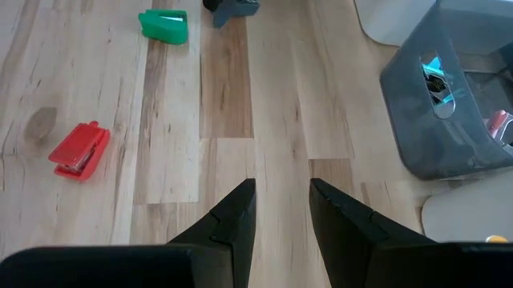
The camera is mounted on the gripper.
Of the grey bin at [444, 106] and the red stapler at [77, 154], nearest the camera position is the red stapler.
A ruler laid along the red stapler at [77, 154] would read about 1.5 inches.
